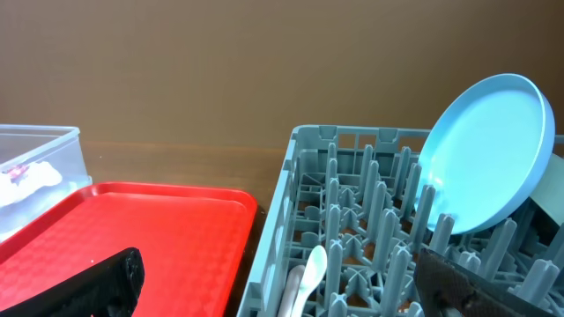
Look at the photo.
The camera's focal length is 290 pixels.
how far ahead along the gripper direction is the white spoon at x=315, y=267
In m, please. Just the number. 0.13
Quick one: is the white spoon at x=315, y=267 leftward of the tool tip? No.
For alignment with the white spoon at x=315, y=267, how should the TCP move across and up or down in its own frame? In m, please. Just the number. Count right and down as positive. (0.03, 0.13)
